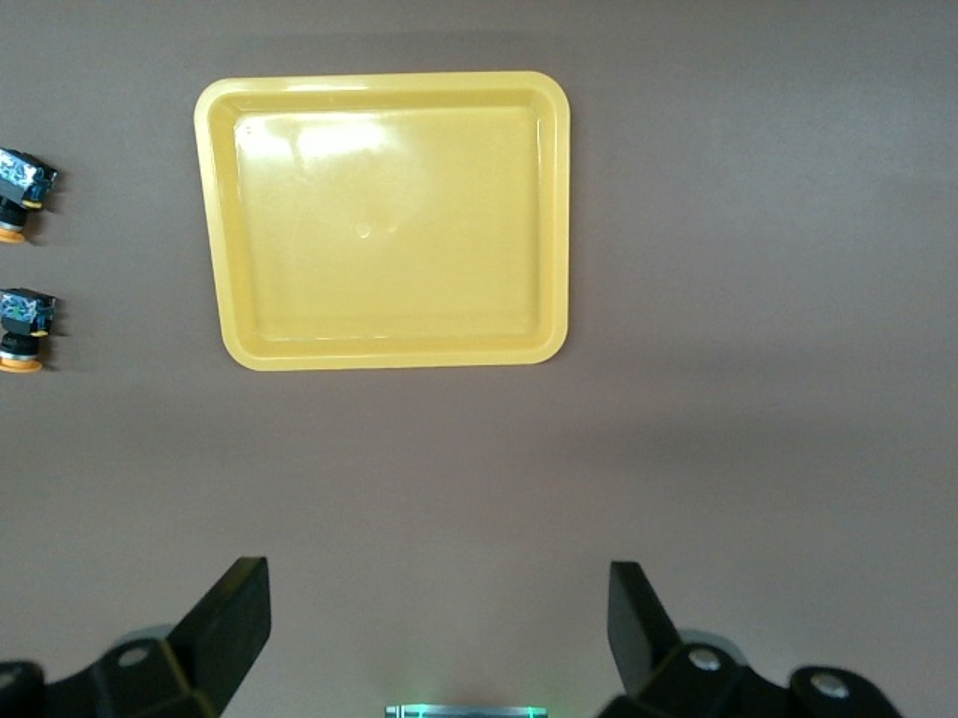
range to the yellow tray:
56 centimeters
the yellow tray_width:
34 centimeters
